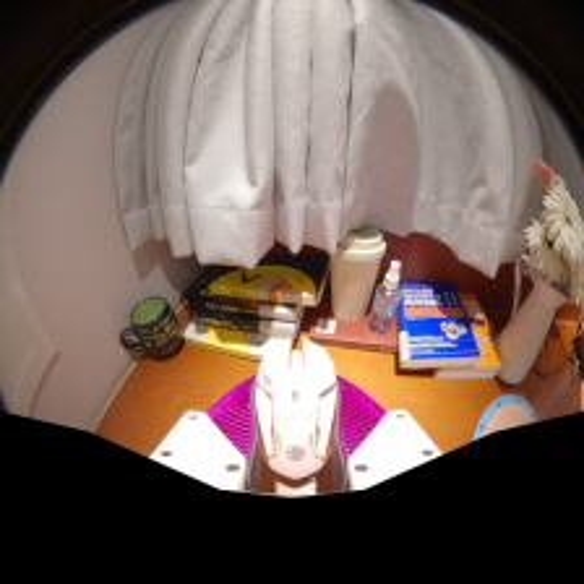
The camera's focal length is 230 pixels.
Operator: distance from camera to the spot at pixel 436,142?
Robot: Around 26.2 centimetres.
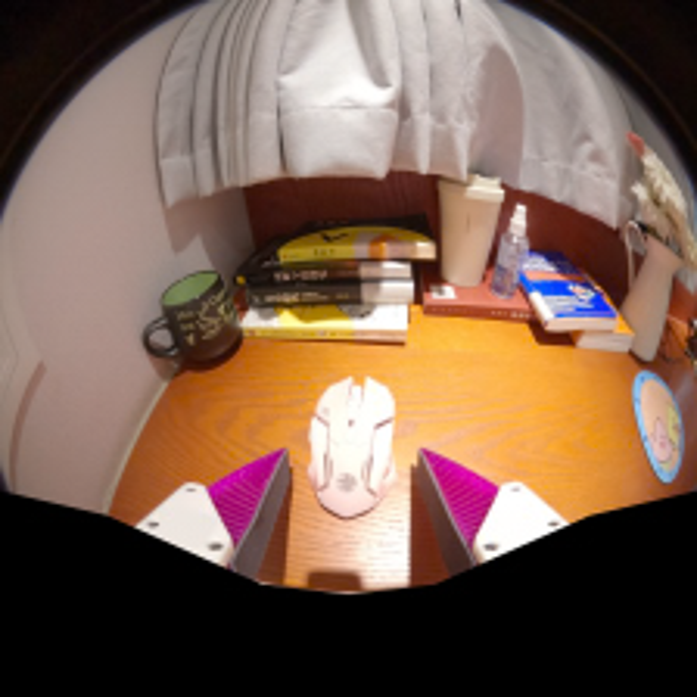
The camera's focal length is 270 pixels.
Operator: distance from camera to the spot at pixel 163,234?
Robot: Around 26.0 centimetres.
